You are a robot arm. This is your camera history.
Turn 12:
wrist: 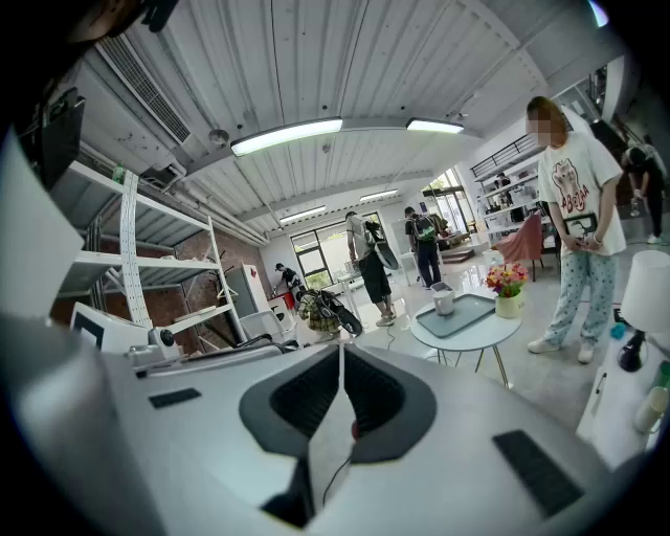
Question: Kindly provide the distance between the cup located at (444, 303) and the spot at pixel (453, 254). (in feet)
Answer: 14.7 feet

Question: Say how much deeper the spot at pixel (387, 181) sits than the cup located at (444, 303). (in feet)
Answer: 10.4 feet

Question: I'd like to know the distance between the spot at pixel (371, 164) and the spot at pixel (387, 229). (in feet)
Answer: 7.3 feet

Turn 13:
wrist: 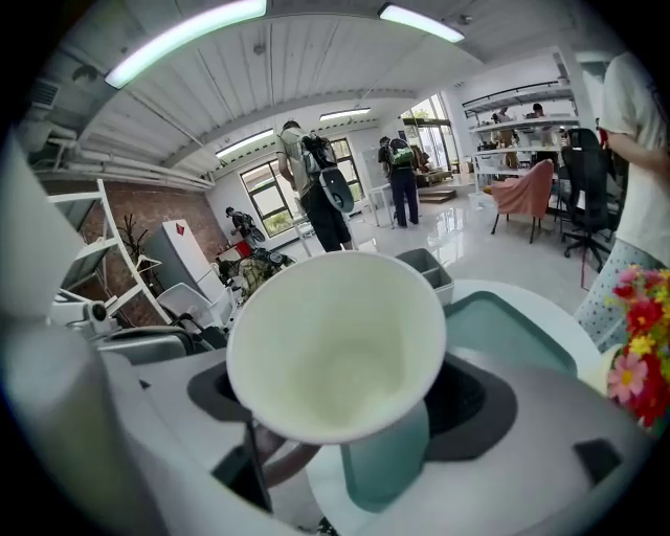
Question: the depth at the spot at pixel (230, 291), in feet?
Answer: 4.5 feet

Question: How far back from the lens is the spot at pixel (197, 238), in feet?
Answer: 8.6 feet

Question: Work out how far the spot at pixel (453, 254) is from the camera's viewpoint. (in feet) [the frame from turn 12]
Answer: 13.2 feet

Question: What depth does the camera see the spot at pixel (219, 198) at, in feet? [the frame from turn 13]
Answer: 11.7 feet

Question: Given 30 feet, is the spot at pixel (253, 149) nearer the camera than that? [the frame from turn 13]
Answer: yep

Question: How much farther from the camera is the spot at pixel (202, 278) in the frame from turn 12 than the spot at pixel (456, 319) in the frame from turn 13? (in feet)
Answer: 5.2 feet

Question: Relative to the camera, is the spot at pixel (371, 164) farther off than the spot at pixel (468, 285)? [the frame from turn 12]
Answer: yep

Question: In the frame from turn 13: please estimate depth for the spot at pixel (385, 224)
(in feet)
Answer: 9.9 feet

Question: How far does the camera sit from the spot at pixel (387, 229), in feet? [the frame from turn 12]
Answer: 15.9 feet

